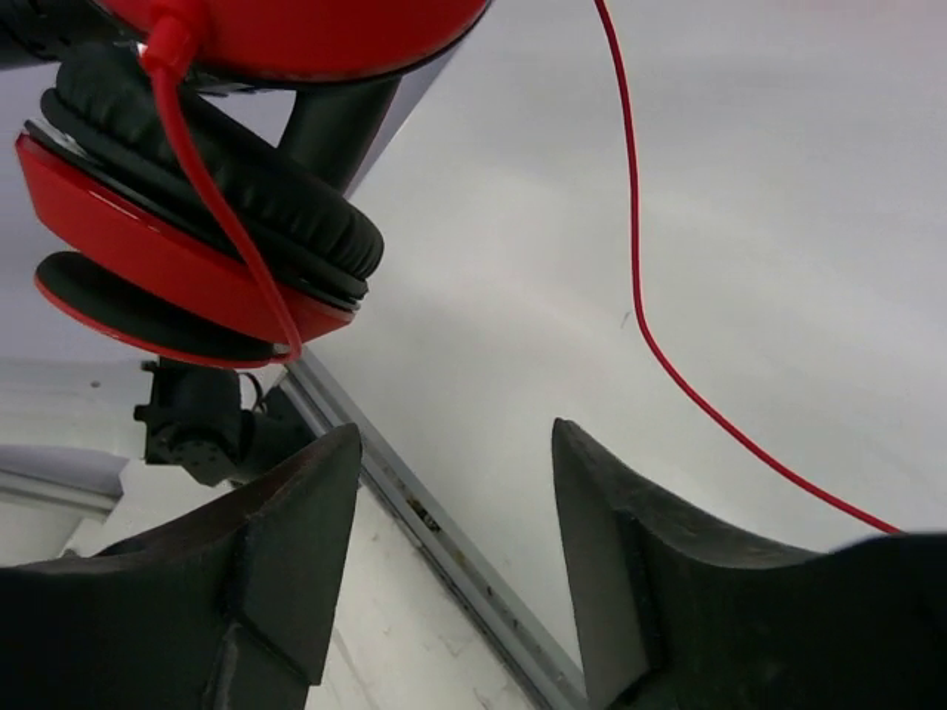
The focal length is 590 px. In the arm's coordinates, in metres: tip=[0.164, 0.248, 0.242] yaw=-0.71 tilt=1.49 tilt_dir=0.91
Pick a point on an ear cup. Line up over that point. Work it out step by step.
Ear cup: pixel (110, 303)
Spot straight below the gripper: (718, 593)
Gap right in the image ~ -0.058 m
Gap up in the image ~ 0.026 m
Image right, in the arm's axes = (cos(yaw), sin(yaw)) = (cos(-0.71), sin(-0.71)) = (0.758, -0.652)
Image up, in the arm's axes = (-sin(yaw), cos(yaw)) = (0.652, 0.758)
Move = gap right * image right + gap up * image up = -0.058 * (0.758, -0.652) + 0.026 * (0.652, 0.758) = (-0.027, 0.058) m
Goal = tip + move = (0.164, 0.248) + (-0.027, 0.058) = (0.137, 0.306) m
Distance to move = sqrt((-0.027)**2 + 0.058**2) = 0.064 m
Already lined up (within 0.02 m)? 0.064 >= 0.02, so no
